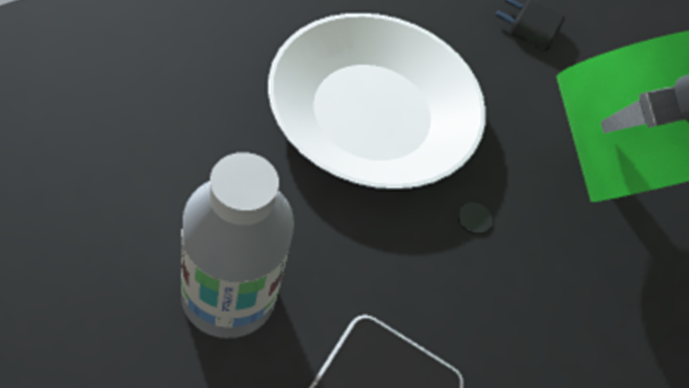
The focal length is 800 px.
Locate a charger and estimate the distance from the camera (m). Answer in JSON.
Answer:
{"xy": [534, 23], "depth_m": 0.588}

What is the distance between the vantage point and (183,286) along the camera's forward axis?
42.0cm

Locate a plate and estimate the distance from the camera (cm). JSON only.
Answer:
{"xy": [376, 99], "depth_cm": 54.0}

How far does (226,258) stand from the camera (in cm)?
36.8

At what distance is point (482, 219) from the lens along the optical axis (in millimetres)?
506

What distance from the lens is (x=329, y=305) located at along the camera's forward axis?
460 millimetres

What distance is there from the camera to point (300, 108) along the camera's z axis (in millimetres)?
517

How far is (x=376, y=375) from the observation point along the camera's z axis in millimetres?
434

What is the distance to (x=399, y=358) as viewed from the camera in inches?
17.38

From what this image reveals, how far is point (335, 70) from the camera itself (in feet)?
1.79

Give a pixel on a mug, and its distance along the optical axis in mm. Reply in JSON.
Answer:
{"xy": [640, 146], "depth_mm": 424}
